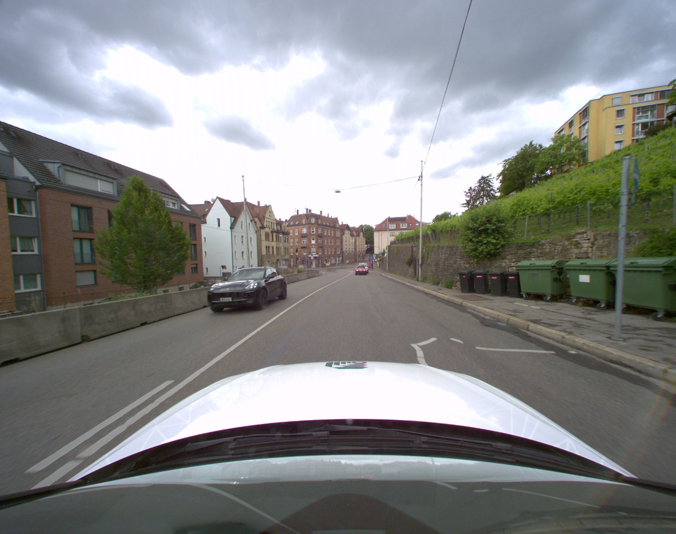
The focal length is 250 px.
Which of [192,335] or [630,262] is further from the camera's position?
[630,262]

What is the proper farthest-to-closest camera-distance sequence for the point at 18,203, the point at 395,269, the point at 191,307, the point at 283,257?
the point at 283,257, the point at 395,269, the point at 18,203, the point at 191,307

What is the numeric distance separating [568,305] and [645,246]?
7.88ft

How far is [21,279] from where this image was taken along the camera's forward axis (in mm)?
18541

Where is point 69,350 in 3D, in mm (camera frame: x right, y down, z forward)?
(-5834, 1794, 5394)

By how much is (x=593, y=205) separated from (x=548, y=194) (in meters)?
4.54

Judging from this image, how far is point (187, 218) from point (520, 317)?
38143 mm

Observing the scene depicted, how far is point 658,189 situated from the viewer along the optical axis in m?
7.90

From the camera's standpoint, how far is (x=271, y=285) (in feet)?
33.4

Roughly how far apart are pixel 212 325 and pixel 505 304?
31.1 ft

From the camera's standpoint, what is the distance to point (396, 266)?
36.7 m

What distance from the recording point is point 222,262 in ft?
147

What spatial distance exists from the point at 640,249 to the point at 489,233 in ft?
16.2

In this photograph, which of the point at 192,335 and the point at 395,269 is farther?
the point at 395,269

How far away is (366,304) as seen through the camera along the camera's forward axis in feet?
32.5

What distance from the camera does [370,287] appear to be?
17340 millimetres

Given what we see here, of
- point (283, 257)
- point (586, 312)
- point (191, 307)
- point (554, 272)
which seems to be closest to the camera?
point (586, 312)

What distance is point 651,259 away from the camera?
608 cm

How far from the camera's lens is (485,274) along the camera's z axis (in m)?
11.2

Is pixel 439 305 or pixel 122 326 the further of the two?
pixel 439 305

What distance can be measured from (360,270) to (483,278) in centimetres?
2867

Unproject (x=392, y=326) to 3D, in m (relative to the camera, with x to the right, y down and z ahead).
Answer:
(1.26, 1.53, 6.40)

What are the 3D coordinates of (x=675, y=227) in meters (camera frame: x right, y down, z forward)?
(8.62, -0.98, 6.56)
